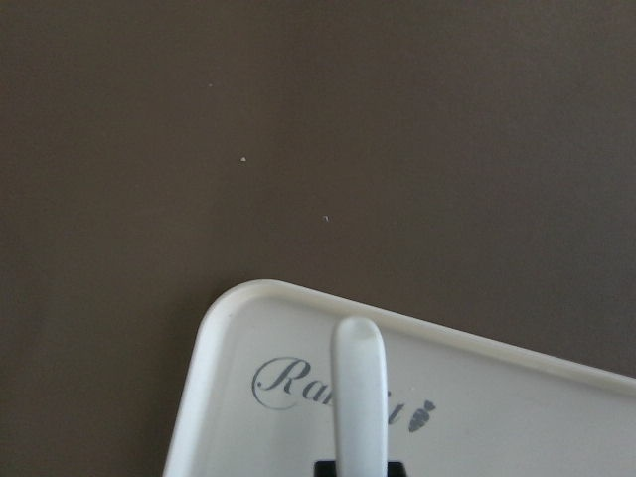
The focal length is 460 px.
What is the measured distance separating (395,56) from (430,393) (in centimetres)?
16.3

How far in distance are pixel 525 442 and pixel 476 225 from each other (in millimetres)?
102

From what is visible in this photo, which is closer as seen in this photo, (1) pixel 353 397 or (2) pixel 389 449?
(1) pixel 353 397

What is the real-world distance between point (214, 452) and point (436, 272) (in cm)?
14.2

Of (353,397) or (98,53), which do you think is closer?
(353,397)

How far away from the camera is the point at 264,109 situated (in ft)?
0.768

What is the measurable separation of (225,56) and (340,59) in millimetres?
60

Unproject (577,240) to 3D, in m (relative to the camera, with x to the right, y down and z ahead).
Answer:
(0.119, 0.002, 0.211)

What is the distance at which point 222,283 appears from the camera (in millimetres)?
234

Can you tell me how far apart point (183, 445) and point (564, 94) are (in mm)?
247

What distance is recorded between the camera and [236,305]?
225mm

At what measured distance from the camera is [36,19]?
0.254 m

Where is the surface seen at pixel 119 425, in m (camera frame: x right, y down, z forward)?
(-0.104, 0.099, 0.239)

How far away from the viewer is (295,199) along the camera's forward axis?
0.230m

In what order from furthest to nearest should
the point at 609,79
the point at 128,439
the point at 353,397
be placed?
the point at 128,439, the point at 609,79, the point at 353,397

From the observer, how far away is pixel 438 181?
22.1 cm

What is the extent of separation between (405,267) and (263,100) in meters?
0.110

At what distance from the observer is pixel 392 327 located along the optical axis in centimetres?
21.9

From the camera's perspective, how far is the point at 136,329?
0.240 m

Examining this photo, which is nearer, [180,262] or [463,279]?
[463,279]

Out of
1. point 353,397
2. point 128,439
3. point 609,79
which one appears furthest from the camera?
point 128,439

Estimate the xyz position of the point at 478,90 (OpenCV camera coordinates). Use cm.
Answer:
(7.6, -7.0, 22.0)

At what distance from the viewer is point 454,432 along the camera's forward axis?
0.215 metres
